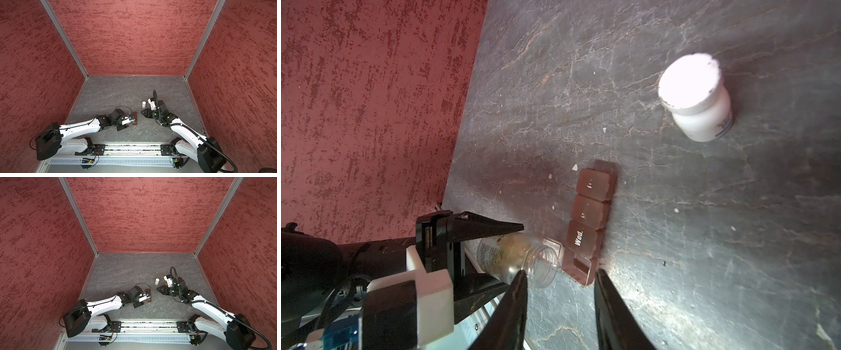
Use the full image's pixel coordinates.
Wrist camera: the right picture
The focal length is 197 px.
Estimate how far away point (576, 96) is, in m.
0.281
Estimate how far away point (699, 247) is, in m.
0.159
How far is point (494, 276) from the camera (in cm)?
20.8
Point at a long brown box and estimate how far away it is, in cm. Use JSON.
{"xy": [593, 184], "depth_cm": 21.2}
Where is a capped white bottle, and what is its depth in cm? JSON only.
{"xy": [696, 100], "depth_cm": 11.2}
